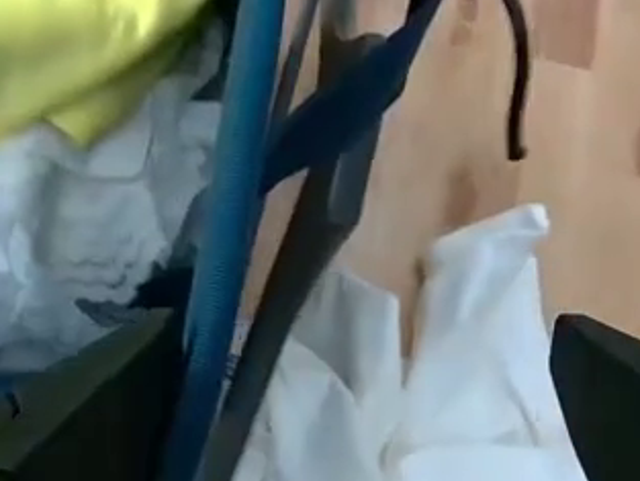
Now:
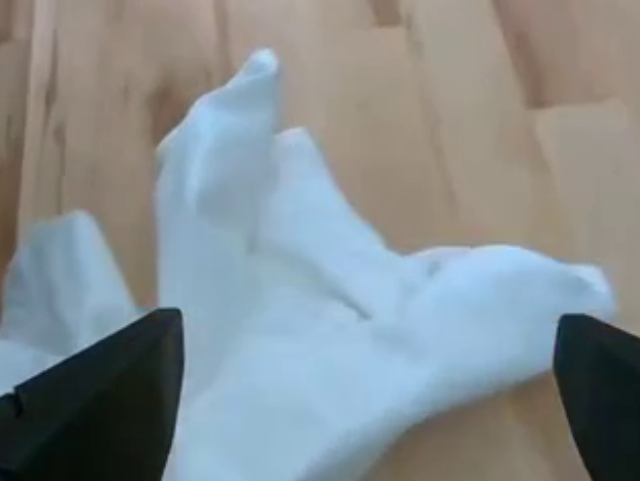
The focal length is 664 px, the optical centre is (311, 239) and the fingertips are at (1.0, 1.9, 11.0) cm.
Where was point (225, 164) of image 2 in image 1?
[490, 293]
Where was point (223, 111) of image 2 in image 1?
[500, 253]
